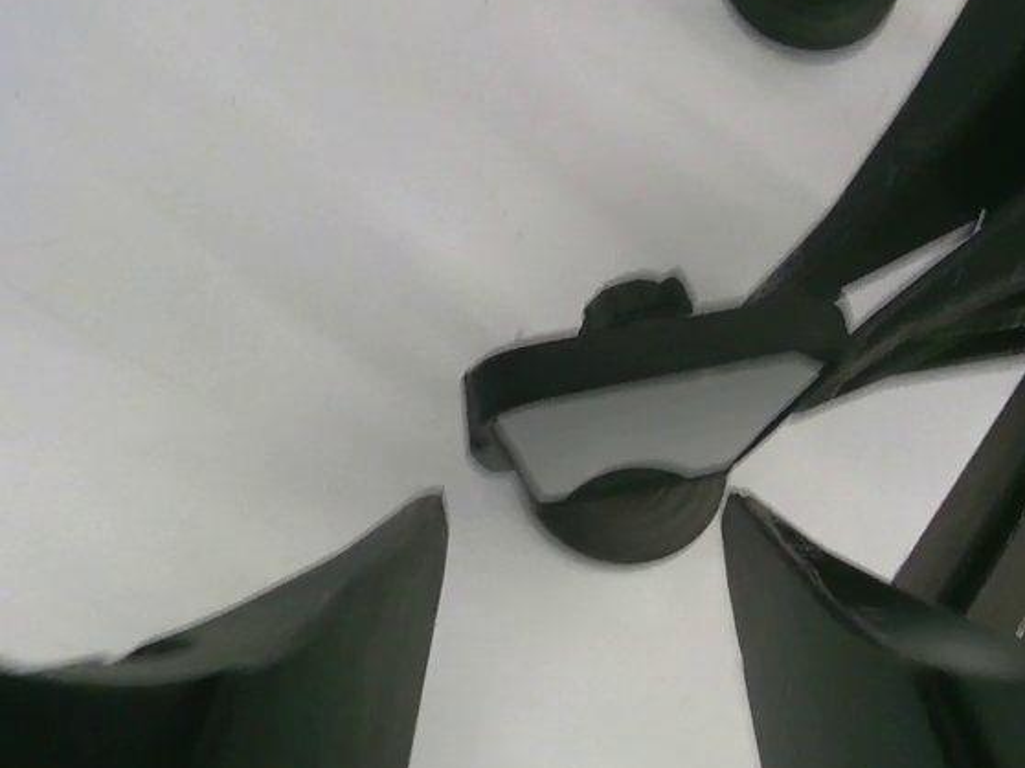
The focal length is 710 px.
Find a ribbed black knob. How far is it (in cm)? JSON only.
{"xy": [801, 8], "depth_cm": 43.2}
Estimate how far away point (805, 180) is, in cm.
42.8
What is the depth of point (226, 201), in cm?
40.1
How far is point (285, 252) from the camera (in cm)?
39.8
